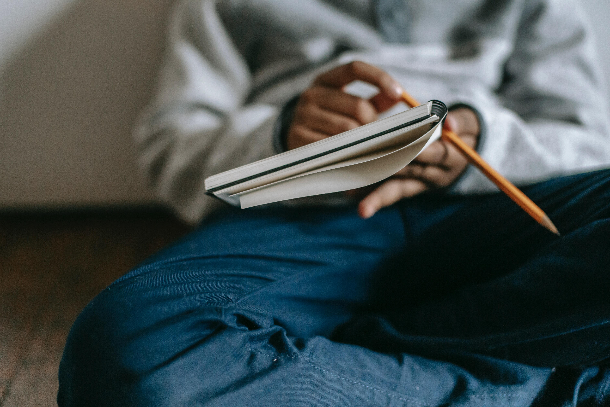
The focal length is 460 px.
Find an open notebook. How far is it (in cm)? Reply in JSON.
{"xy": [333, 160], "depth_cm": 35.7}
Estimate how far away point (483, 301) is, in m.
0.441
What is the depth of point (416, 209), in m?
0.520
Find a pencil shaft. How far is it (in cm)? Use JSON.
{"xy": [493, 174], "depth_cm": 37.1}
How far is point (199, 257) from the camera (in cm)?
43.1
